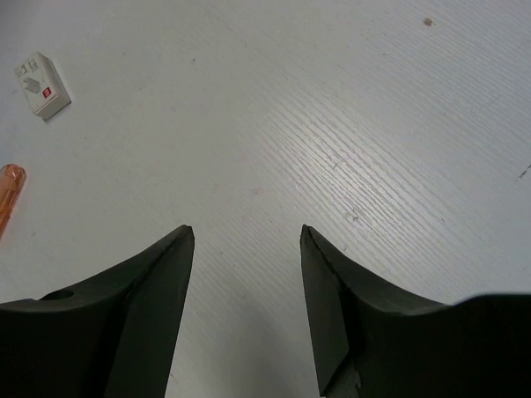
Input: Say whether the eraser is left of the gripper.
A: Yes
B: No
Output: A
Input: What's the forward offset of the eraser from the fingertips along the tool axis?
A: 0.7 inches
B: 3.5 inches
C: 1.6 inches
D: 7.5 inches
Output: D
